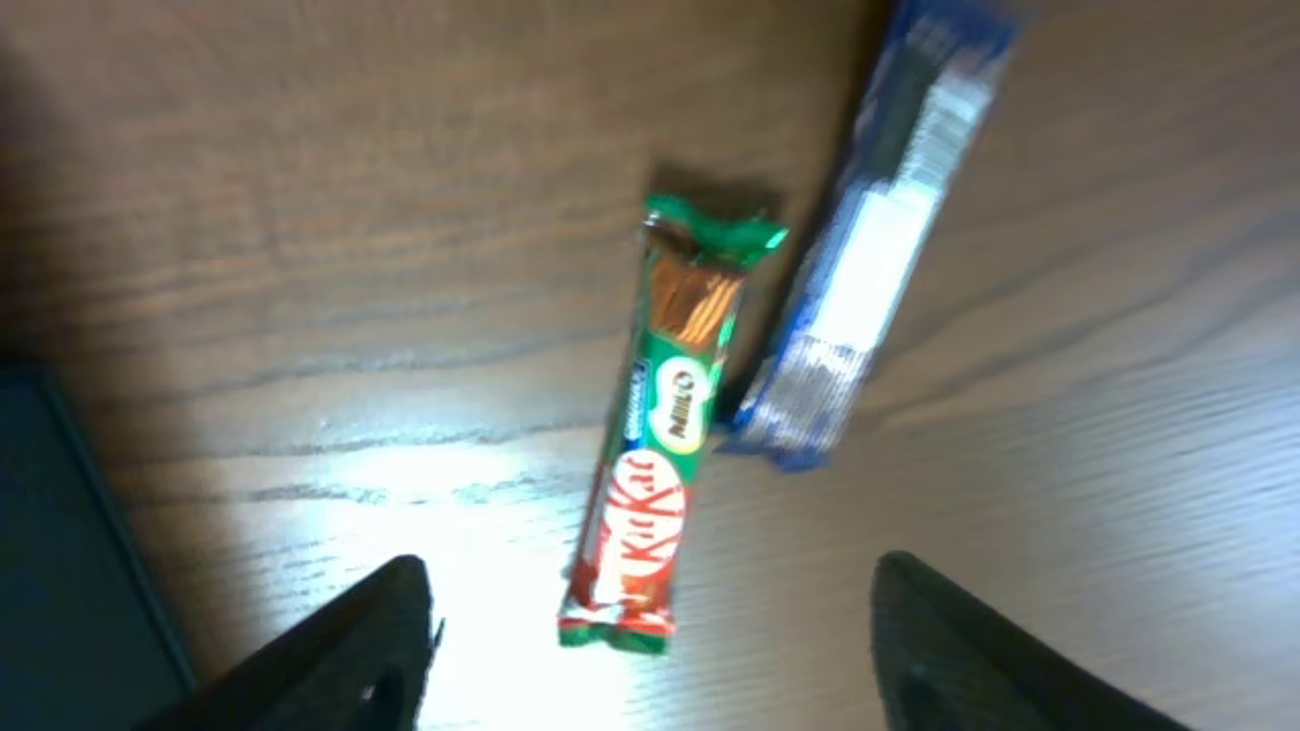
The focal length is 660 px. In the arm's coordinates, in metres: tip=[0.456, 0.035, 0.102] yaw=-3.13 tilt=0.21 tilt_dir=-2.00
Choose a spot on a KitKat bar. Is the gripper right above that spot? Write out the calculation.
KitKat bar: at (661, 457)
Going straight down, the gripper lands at: (612, 391)
Gap right in the picture: about 0.014 m
Gap up in the picture: about -0.015 m
Picture right, in the arm's axes = (cos(yaw), sin(yaw)) = (cos(-3.13), sin(-3.13)) = (-1.000, -0.012)
Picture up, in the arm's axes = (-sin(yaw), cos(yaw)) = (0.012, -1.000)
Move = gap right * picture right + gap up * picture up = 0.014 * (-1.000, -0.012) + (-0.015) * (0.012, -1.000) = (-0.014, 0.015) m
New position = tip + move = (0.456, 0.035) + (-0.014, 0.015) = (0.442, 0.050) m
Length of the move = sqrt((-0.014)^2 + 0.015^2) = 0.021 m
Lined up (within 0.02 m)? 0.021 >= 0.02, so no
